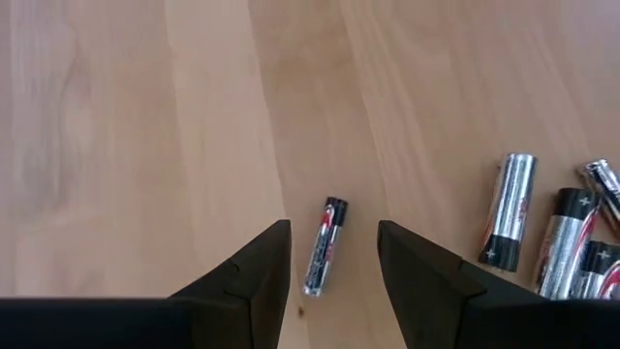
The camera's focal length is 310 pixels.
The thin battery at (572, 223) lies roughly 94 mm from the fingertips.
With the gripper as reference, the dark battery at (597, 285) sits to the right.
